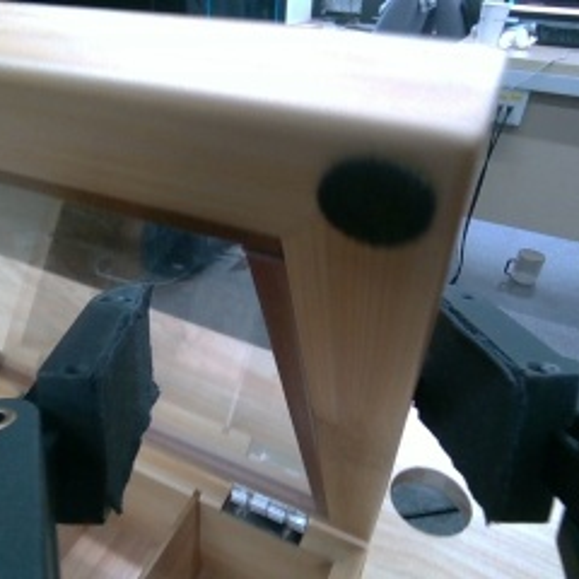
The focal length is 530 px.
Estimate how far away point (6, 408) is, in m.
0.07
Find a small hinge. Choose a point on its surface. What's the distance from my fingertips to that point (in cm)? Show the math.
Where the fingertips would meet: at (281, 319), depth ≈ 11.2 cm
Small hinge: at (268, 510), depth ≈ 23.5 cm
Forward = object depth - fingertip depth = 23.5 - 11.2 = 12.3 cm
Right of the fingertips ≈ 0.4 cm
Down from the fingertips ≈ 9.3 cm
Straight-line distance = √(forward² + right² + down²) = √(12.3² + 0.4² + 9.3²) = 15.4 cm
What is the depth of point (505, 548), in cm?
30.3
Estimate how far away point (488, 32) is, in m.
1.44
